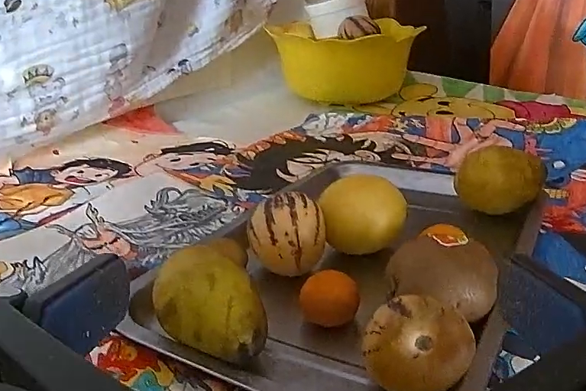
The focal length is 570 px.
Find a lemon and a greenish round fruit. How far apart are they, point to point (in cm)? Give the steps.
Lemon: pixel (362, 214), depth ≈ 37.0 cm
Greenish round fruit: pixel (500, 180), depth ≈ 41.0 cm
Difference in the image plane ≈ 10.8 cm
Depth difference = 41.0 - 37.0 = 4.0 cm
Total distance = sqrt(difference in the image plane^2 + depth difference^2) = sqrt(10.8^2 + 4.0^2) = 11.5 cm
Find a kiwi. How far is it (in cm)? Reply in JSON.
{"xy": [442, 273], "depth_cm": 28.1}
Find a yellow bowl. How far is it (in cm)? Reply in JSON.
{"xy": [345, 63], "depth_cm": 72.7}
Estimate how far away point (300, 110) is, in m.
0.757
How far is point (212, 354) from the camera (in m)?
0.256
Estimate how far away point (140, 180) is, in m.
0.484
